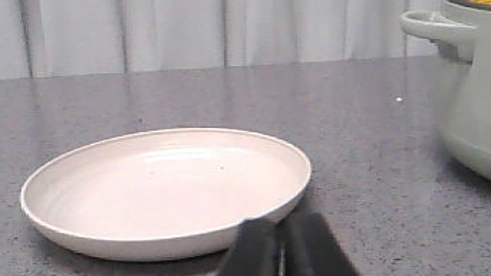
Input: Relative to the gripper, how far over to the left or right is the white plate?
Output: It's 80 mm to the left.
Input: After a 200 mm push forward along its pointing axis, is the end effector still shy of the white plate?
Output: Yep
